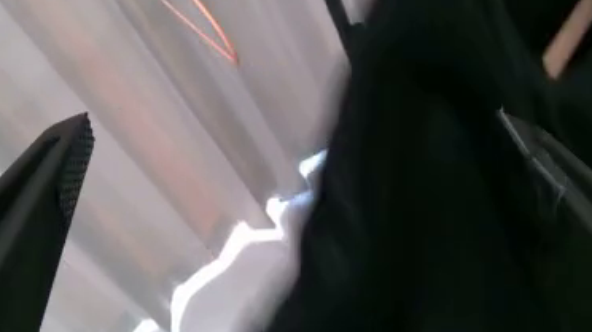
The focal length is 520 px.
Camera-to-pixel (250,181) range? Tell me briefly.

The picture puts pixel (250,181) at a depth of 153 cm.

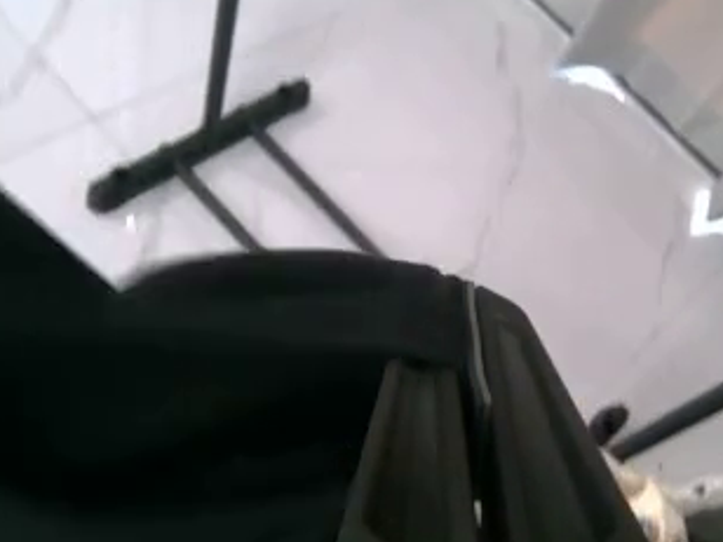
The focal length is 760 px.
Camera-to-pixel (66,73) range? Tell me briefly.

The picture puts pixel (66,73) at a depth of 119 cm.

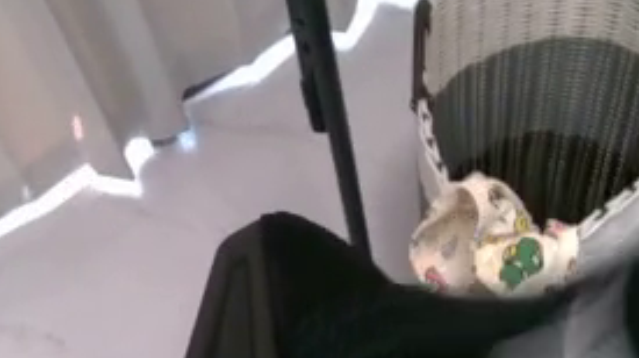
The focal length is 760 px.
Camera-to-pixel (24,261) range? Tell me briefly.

The picture puts pixel (24,261) at a depth of 139 cm.

